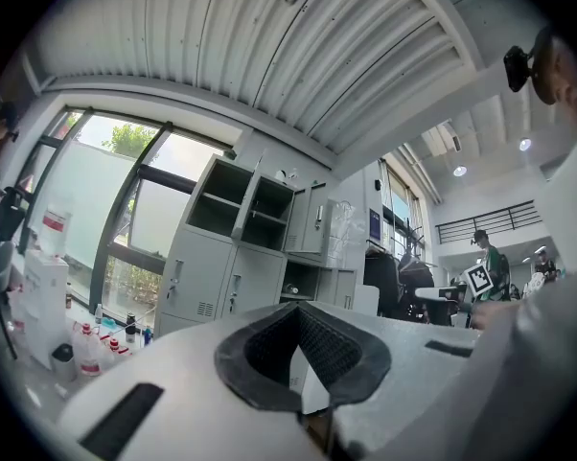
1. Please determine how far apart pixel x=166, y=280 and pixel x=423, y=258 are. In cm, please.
617.8 cm
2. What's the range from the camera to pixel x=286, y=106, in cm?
131.0 cm
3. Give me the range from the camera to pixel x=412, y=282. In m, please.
1.045 m
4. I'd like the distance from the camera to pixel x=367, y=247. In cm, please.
162.0 cm
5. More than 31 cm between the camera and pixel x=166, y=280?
yep
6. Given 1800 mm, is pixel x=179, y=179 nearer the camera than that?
yep
